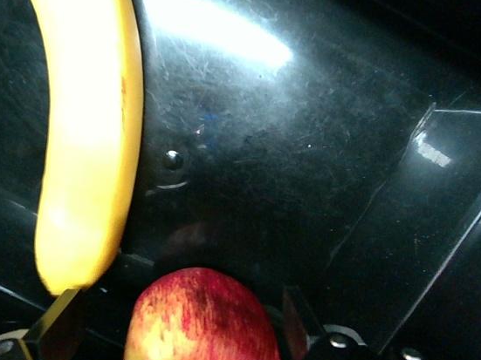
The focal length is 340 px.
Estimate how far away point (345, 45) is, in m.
0.15
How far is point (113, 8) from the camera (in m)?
0.13
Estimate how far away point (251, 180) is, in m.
0.17
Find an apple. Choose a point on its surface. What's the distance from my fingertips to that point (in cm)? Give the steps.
Where the fingertips would meet: at (185, 295), depth ~ 16.4 cm
Apple: at (199, 322), depth ~ 13.2 cm
Ahead = object depth - fingertip depth = 13.2 - 16.4 = -3.2 cm
Right of the fingertips ~ 0.7 cm
Down from the fingertips ~ -0.1 cm
Total distance = sqrt(ahead**2 + right**2 + down**2) = sqrt((-3.2)**2 + 0.7**2 + (-0.1)**2) = 3.3 cm
